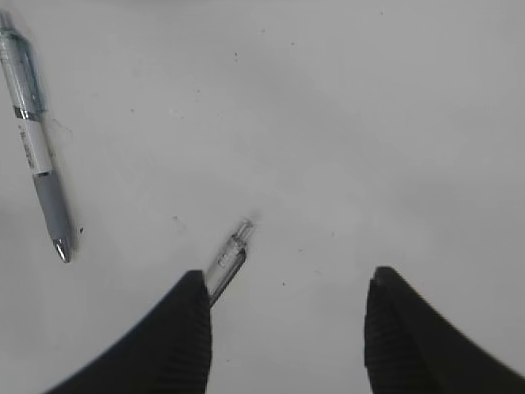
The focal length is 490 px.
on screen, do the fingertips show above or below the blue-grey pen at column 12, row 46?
In the picture, the fingertips are below the blue-grey pen at column 12, row 46.

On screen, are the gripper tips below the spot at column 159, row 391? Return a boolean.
False.

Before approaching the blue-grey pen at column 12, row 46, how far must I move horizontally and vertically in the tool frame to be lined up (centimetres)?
Shift 15 centimetres to the left and 3 centimetres up.

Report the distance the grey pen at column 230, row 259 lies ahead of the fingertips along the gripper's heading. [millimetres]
156 millimetres from the fingertips.

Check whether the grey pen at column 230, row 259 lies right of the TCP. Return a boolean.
false

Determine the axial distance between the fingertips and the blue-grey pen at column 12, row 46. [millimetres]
That'd be 189 millimetres.

